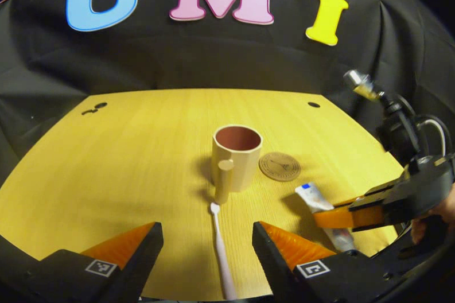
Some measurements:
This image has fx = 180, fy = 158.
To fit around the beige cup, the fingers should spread 7.1 centimeters.
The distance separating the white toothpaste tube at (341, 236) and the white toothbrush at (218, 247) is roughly 17.8 centimeters.
